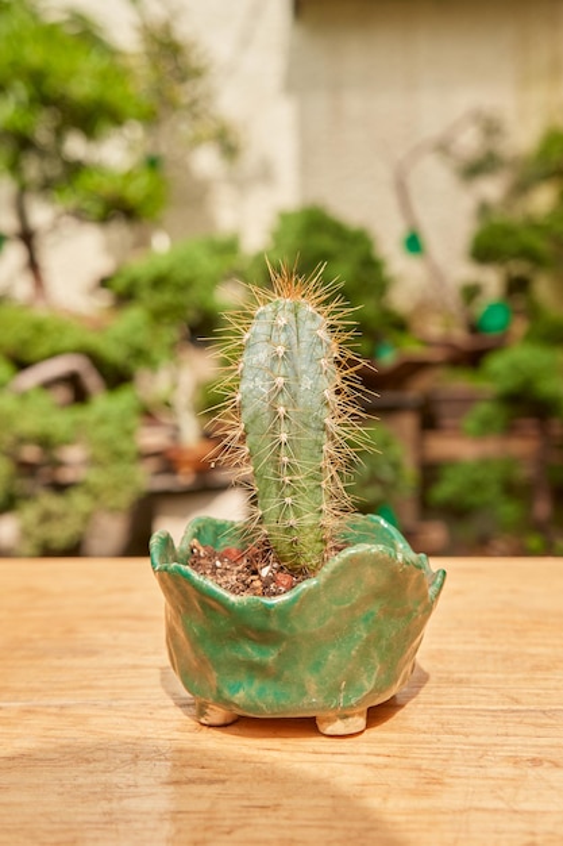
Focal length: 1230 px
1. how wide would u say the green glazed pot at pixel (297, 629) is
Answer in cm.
9.2 centimeters
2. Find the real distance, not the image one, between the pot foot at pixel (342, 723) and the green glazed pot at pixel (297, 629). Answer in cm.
4.5 centimeters
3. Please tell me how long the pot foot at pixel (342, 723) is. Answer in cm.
1.8 centimeters
